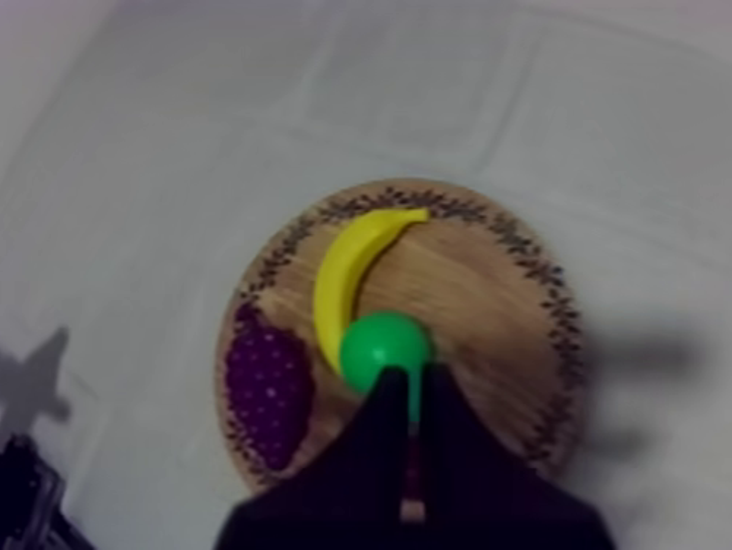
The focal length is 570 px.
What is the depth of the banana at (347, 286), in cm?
45.3
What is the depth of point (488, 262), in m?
0.442
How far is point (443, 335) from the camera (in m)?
0.437
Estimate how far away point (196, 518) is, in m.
0.437
